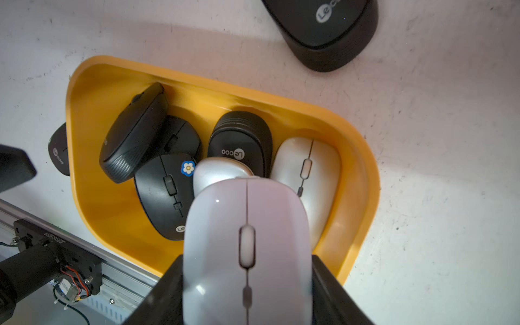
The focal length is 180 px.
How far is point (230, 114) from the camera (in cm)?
16.8
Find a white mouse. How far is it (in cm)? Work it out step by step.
Position in the image: (248, 264)
Edges: (184, 251), (311, 251)
Size in the image = 311 - 184 = 127 px
True size ≈ 5.7 cm
Depth = focal length × true size / size in the image = 180 × 5.7 / 127 = 8.1 cm
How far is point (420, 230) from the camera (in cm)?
16.1
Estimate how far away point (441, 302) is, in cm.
16.9
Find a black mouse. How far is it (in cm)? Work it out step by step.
Position in the image: (163, 179)
Edges: (162, 235), (165, 154)
Size in the image = √((165 - 162)² + (235 - 154)²) = 81 px
True size ≈ 7.4 cm
Depth = focal length × true size / size in the image = 180 × 7.4 / 81 = 16.4 cm
